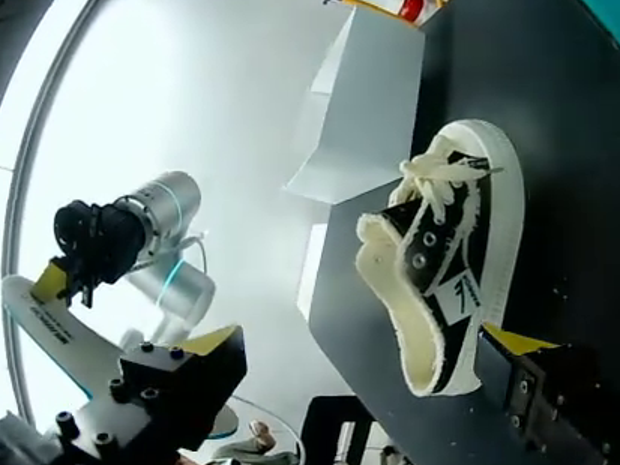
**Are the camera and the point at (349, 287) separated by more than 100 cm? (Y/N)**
N

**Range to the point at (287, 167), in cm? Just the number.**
163.7

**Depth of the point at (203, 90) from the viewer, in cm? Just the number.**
152.3

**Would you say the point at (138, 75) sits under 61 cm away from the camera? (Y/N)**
N

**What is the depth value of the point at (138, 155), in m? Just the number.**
1.483

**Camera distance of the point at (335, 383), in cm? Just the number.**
176.4

